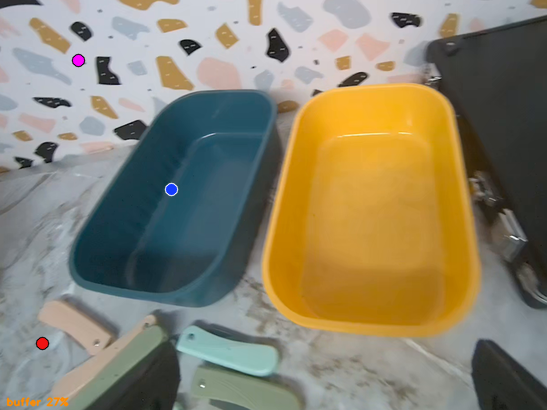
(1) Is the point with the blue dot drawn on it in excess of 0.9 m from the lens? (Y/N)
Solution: N
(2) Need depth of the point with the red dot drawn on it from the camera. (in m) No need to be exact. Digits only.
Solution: 0.36
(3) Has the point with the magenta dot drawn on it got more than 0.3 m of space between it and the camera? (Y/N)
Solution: Y
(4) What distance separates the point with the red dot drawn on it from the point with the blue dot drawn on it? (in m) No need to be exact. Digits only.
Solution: 0.19
